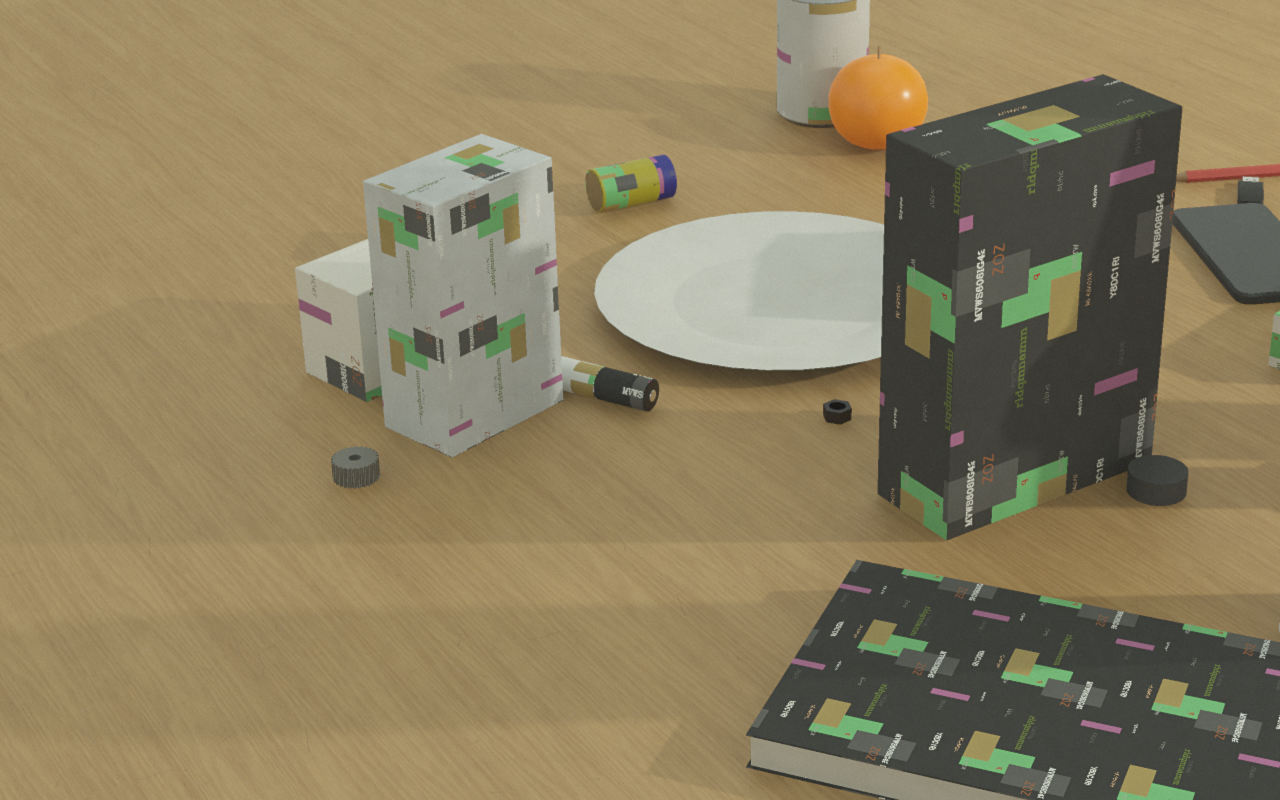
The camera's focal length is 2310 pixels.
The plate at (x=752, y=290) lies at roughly 1.6 m from the camera.
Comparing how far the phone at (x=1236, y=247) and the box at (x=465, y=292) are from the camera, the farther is the phone.
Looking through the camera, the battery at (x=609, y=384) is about 1.4 m away.
